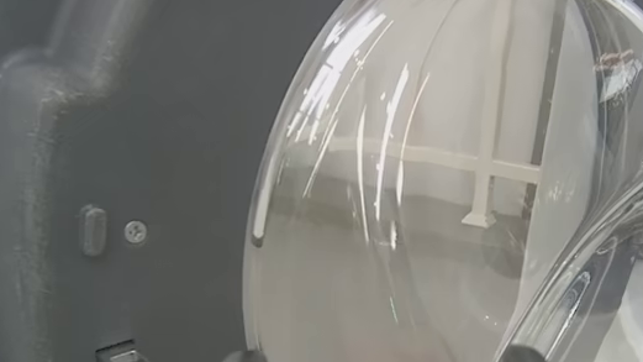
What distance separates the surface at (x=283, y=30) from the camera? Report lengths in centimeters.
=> 23.5 centimeters
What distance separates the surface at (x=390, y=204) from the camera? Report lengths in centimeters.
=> 24.4 centimeters
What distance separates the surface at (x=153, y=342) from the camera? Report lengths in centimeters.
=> 22.2 centimeters
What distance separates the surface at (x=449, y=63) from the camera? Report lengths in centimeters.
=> 25.8 centimeters
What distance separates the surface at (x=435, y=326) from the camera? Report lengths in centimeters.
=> 25.0 centimeters
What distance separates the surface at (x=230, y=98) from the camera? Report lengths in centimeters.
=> 22.6 centimeters
